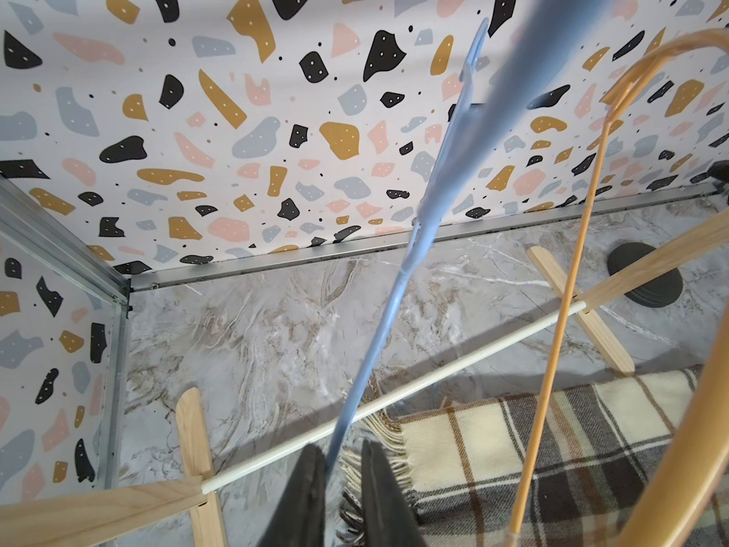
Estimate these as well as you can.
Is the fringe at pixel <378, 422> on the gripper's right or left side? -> right
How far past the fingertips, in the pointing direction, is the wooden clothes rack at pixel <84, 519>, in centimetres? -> 4.0 cm
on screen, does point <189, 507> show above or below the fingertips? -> below
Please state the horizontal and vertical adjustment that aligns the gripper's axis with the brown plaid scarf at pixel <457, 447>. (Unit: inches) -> 5.3 in to the right / 9.3 in down
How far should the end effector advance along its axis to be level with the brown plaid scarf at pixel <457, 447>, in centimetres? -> 17.9 cm
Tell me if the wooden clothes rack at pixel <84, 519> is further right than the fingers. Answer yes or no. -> no
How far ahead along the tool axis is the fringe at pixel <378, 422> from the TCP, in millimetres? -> 217 mm
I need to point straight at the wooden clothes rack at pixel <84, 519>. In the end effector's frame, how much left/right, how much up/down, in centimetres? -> 15.4 cm to the left / 10.8 cm down
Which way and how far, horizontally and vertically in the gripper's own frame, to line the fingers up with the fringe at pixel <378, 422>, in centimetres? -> 4.4 cm to the right / 24.1 cm down
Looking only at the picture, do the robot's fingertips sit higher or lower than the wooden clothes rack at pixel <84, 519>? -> higher
